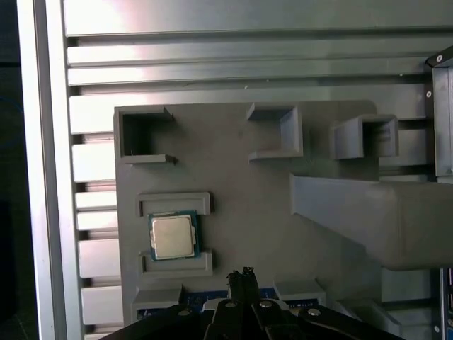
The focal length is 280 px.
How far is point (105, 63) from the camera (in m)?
0.230
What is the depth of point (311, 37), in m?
0.237
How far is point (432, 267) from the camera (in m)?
0.093
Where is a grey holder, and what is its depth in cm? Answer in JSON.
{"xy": [381, 144], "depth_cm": 20.7}
